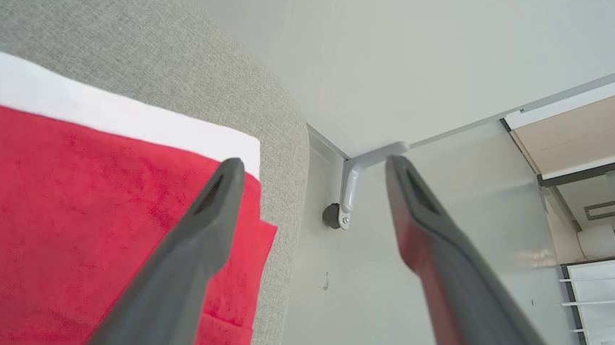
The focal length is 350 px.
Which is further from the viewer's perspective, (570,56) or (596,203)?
(596,203)

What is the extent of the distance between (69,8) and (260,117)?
6.46 inches

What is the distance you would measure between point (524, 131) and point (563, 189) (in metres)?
1.009

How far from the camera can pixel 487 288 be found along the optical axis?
0.068 m

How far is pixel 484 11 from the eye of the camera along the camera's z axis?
0.562 metres

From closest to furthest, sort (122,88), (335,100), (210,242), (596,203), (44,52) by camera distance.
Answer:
(210,242)
(44,52)
(122,88)
(335,100)
(596,203)

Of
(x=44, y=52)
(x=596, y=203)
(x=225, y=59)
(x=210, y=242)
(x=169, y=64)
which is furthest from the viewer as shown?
(x=596, y=203)

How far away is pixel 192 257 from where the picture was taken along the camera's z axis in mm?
74

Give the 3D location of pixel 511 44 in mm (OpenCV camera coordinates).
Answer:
(359, -225, 606)

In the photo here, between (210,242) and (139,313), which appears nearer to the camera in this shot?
(139,313)

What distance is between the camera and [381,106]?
779mm

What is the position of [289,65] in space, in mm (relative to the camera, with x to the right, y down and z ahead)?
(-36, -221, 716)

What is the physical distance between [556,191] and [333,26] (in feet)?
12.745

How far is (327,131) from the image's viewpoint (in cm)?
87.6

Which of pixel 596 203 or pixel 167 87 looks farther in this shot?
pixel 596 203

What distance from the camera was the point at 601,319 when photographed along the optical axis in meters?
2.834

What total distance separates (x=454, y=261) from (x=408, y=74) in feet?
2.219

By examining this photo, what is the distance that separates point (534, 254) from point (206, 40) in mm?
3064

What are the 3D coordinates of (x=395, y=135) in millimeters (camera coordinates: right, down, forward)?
(212, -91, 854)

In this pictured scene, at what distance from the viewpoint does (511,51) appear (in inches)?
24.25

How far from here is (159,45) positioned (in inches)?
9.71

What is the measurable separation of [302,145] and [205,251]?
0.294 meters

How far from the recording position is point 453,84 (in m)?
0.699
